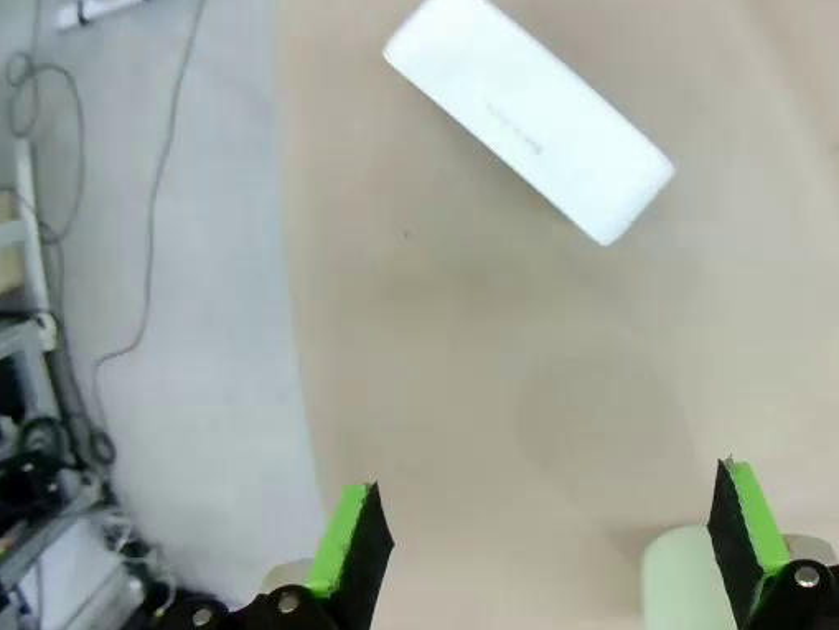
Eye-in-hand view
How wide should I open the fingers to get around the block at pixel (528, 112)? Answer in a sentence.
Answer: The real width of the block at pixel (528, 112) is roughly 5 cm.
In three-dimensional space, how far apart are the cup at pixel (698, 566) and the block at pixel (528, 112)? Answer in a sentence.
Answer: The 3D distance between the cup at pixel (698, 566) and the block at pixel (528, 112) comes to 28 cm.
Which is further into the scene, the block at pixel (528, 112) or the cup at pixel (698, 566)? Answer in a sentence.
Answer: Of the block at pixel (528, 112) and the cup at pixel (698, 566), the one sitting further away is the cup.
